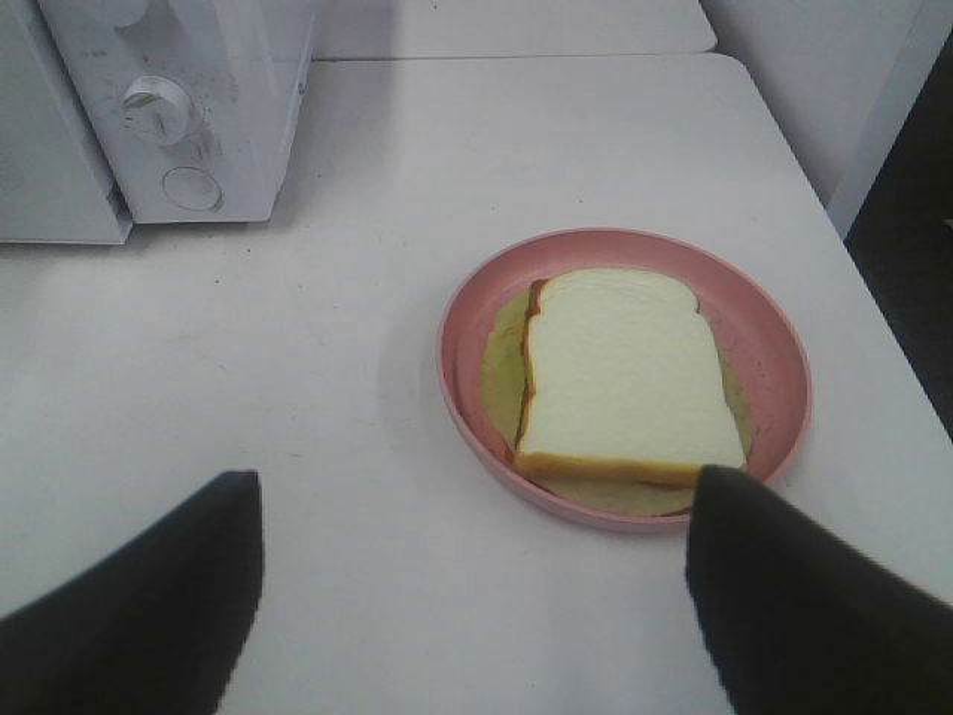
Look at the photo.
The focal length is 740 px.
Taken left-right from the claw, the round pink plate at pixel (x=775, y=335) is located 18.2 centimetres right.
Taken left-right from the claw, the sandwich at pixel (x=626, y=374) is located 8.3 centimetres right.
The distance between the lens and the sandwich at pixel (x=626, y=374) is 38.4 centimetres.
